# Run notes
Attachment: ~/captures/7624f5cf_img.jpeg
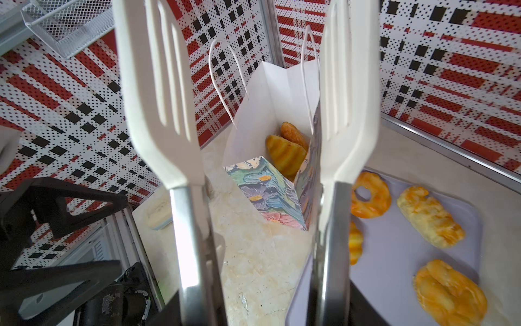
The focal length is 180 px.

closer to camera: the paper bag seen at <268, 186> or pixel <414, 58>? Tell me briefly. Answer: Pretty sure it's the paper bag seen at <268, 186>.
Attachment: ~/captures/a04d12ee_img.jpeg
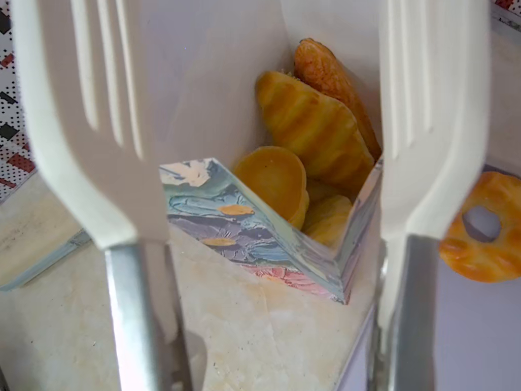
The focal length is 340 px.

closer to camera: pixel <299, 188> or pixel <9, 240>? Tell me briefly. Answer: Pixel <299, 188> is closer.
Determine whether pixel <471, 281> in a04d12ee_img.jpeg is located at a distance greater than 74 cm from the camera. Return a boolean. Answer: false
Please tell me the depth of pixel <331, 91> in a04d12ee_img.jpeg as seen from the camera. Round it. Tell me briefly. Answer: Depth: 31 cm.
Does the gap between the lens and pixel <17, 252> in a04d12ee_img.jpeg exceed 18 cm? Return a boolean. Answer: true
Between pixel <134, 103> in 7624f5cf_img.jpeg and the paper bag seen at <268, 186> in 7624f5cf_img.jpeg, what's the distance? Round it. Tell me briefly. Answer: Somewhere around 24 cm.
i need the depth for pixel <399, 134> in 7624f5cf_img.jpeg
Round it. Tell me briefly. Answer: 48 cm, roughly.
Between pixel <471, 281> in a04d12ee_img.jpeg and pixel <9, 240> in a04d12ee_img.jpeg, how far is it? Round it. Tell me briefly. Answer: My estimate is 52 cm.
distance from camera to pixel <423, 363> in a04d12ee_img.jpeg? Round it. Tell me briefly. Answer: I'd estimate 6 cm.
